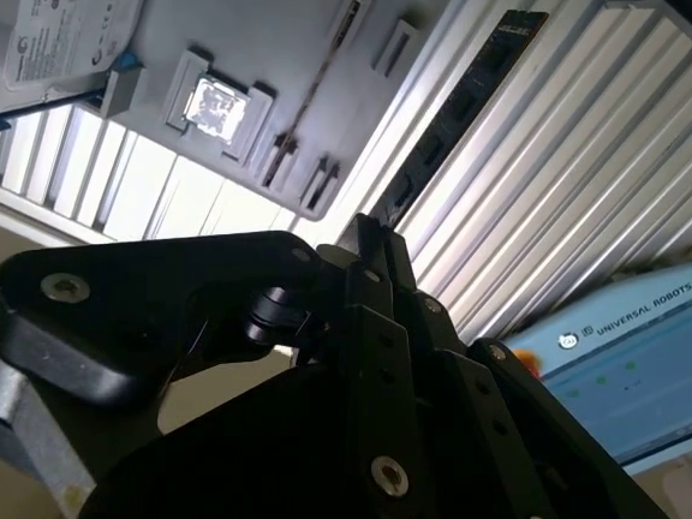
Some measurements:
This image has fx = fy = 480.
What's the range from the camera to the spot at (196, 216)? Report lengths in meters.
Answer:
0.388
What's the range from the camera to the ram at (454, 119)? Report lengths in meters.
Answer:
0.150
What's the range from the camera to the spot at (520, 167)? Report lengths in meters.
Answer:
0.362
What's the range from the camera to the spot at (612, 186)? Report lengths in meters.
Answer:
0.368
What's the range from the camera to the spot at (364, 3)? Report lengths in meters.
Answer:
0.288
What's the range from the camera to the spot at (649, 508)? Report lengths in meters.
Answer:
0.080
